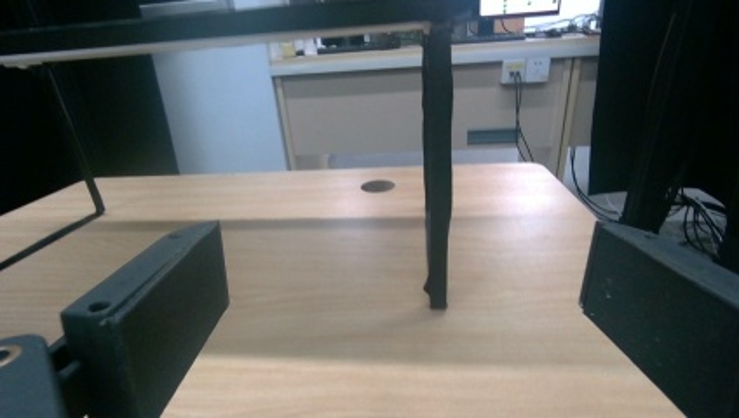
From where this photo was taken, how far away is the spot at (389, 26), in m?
approximately 0.217 m
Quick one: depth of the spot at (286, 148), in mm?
approximately 1738 mm
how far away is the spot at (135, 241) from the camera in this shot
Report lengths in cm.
approximately 38.9 cm
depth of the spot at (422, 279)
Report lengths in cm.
approximately 29.6 cm
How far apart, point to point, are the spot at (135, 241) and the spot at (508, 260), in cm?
approximately 36.5 cm
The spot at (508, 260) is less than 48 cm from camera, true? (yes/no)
yes
